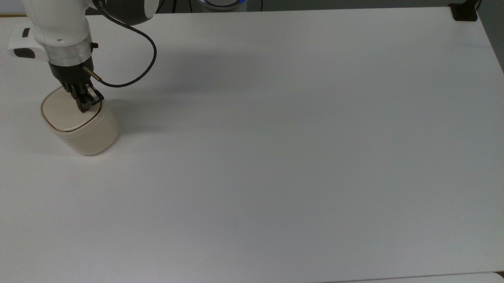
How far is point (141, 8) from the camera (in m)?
0.576
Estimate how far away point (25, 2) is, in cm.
50.9
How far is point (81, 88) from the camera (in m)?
0.682
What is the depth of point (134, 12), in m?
0.579
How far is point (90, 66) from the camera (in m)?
0.662
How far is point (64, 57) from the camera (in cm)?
59.3
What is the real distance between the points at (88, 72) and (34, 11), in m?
0.161
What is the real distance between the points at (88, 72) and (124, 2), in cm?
17.3
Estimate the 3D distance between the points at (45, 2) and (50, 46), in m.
0.087
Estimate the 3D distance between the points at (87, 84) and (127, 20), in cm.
16.7
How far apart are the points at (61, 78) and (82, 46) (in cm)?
9.4
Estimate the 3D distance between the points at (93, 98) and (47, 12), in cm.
21.0
